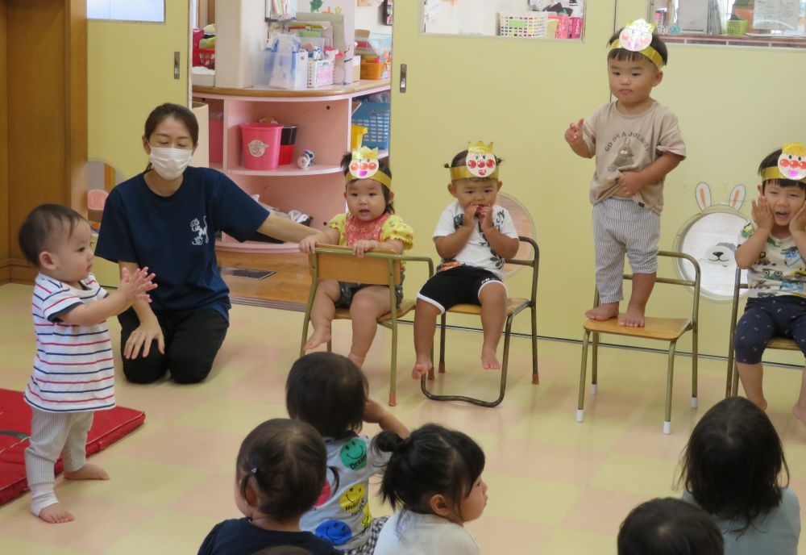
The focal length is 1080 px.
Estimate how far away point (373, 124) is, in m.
7.848
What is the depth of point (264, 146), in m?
6.586
